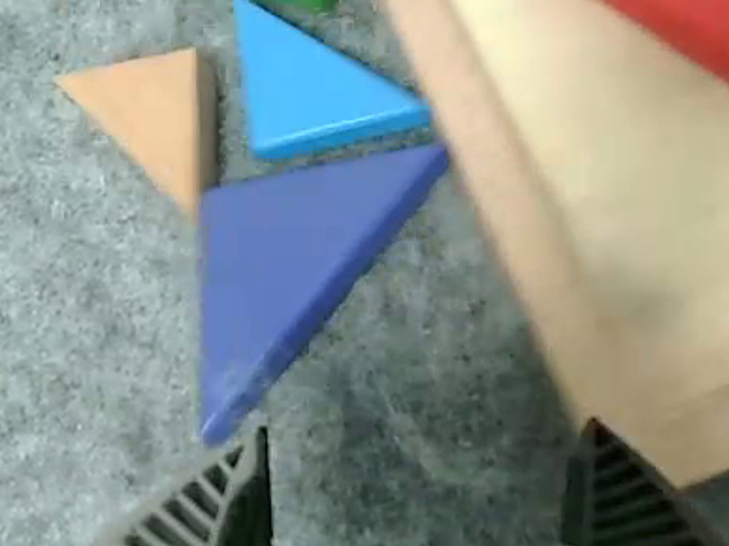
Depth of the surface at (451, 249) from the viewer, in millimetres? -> Approximately 140mm.
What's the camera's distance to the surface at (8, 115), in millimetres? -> Approximately 167mm.
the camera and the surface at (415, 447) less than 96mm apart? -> No.
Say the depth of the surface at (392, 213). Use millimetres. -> Approximately 136mm.
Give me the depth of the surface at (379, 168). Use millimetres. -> Approximately 136mm.
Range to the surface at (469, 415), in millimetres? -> Approximately 132mm.
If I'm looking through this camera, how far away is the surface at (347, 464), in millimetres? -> Approximately 134mm.
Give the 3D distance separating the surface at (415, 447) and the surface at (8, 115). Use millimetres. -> Approximately 102mm.
